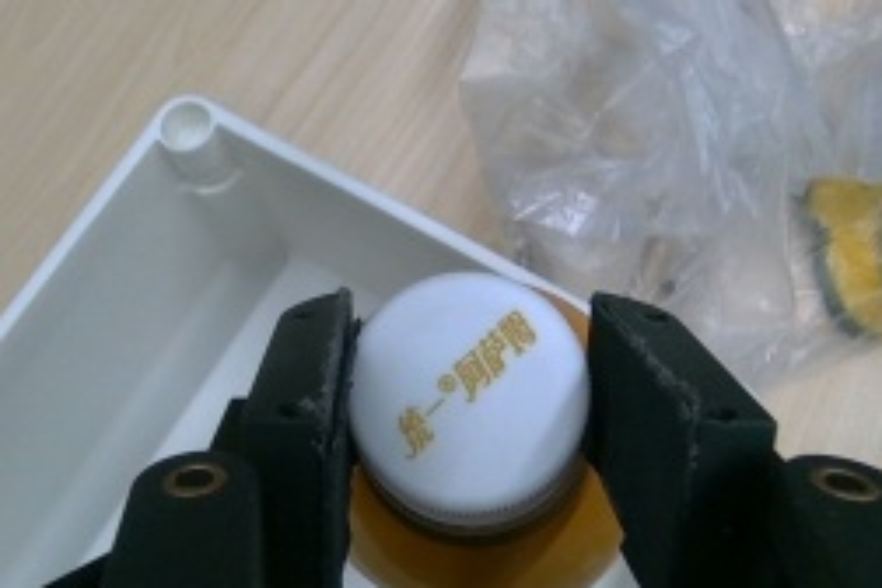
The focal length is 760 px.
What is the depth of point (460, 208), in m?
0.302
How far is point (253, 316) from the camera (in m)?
0.293
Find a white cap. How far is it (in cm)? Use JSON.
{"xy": [470, 393], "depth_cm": 9.3}
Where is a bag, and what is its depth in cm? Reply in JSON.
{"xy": [806, 85], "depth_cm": 25.1}
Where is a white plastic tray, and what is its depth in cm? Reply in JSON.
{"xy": [222, 229], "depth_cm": 27.2}
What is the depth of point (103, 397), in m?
0.268
